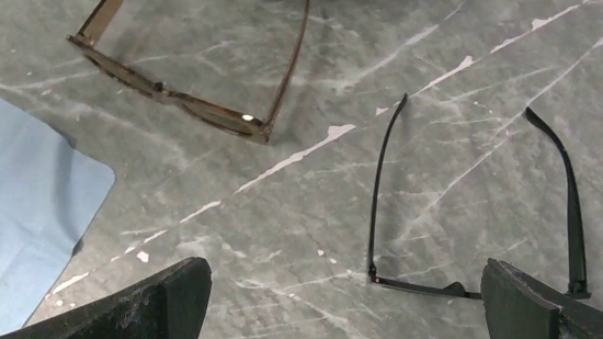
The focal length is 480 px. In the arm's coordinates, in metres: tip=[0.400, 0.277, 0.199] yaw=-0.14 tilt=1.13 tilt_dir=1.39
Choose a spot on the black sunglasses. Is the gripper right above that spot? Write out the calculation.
Black sunglasses: pixel (413, 285)
Spot straight below the gripper: (334, 308)
Offset right in the picture ≈ 0.055 m
Offset up in the picture ≈ 0.016 m
Picture right, in the arm's axes = (cos(yaw), sin(yaw)) = (cos(-0.14), sin(-0.14)) = (0.990, -0.140)
Picture up, in the arm's axes = (-sin(yaw), cos(yaw)) = (0.140, 0.990)
Move = offset right × picture right + offset up × picture up = 0.055 × (0.990, -0.140) + 0.016 × (0.140, 0.990) = (0.057, 0.008) m
Goal = tip + move = (0.400, 0.277) + (0.057, 0.008) = (0.457, 0.285) m
Distance to move = √(0.057² + 0.008²) = 0.058 m
Lined up (within 0.02 m)? 0.058 ≥ 0.02, so no
